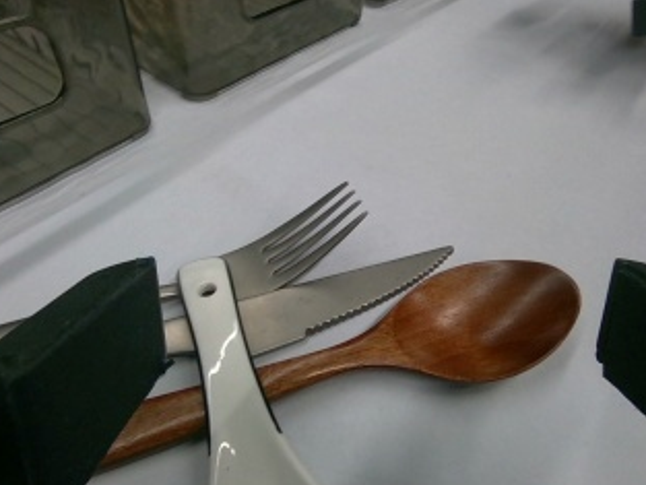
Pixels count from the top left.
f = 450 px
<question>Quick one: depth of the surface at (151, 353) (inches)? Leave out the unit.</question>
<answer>3.1</answer>
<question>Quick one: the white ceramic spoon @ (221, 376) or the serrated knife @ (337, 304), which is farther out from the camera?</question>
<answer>serrated knife</answer>
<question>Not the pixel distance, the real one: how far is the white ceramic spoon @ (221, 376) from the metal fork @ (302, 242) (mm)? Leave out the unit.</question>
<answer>67</answer>
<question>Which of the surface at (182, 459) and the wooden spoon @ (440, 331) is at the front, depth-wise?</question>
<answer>surface at (182, 459)</answer>
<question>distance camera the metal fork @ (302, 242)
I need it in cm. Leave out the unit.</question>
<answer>17.4</answer>
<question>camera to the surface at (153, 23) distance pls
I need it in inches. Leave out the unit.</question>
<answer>8.3</answer>
